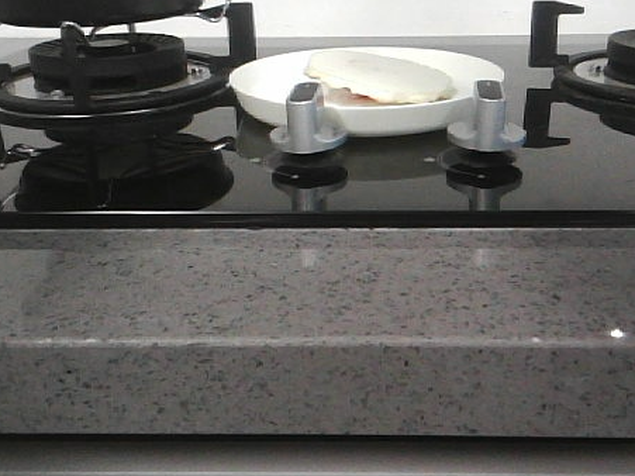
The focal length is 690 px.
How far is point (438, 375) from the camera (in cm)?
23.5
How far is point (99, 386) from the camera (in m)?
0.240
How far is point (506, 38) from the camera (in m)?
0.782
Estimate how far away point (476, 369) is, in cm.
23.4
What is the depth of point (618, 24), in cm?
77.9
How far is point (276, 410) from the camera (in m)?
0.242
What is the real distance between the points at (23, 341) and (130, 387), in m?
0.039
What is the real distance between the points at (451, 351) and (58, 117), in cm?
33.8
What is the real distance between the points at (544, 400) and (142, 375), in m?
0.138
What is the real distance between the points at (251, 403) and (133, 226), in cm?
11.6
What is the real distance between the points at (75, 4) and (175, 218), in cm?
20.6
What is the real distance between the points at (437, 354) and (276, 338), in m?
0.054
